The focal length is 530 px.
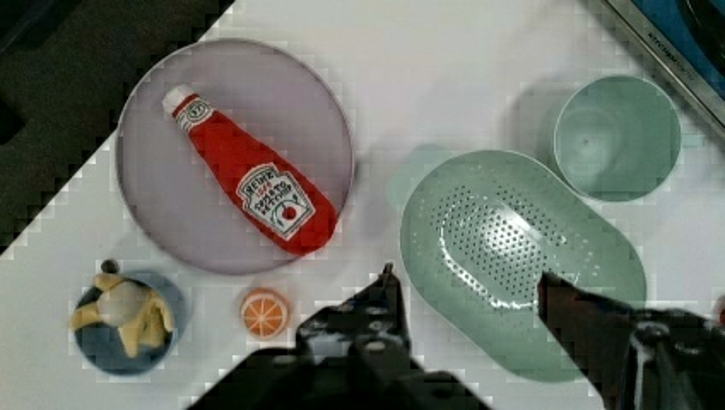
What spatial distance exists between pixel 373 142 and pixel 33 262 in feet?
1.303

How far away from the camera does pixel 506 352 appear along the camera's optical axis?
1.760 ft

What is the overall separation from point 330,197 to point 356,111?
10.1 cm

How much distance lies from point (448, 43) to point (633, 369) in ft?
1.695

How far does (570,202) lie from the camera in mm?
530

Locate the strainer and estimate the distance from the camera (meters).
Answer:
[522,257], 0.565 meters

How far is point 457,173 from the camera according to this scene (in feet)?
1.790

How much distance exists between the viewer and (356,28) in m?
0.592

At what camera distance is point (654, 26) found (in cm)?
55.5

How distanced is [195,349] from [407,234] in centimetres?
26.8

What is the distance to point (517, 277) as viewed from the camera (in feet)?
1.854

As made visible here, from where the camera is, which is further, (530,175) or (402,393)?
(530,175)

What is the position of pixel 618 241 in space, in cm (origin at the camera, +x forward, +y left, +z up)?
(52.0, -24.4, -4.1)

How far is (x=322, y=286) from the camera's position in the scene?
58.7cm

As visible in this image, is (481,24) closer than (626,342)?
No

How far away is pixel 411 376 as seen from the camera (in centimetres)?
9.2

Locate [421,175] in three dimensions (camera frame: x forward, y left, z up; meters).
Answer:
(0.592, -0.058, 0.028)

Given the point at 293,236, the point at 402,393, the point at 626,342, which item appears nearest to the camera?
the point at 402,393
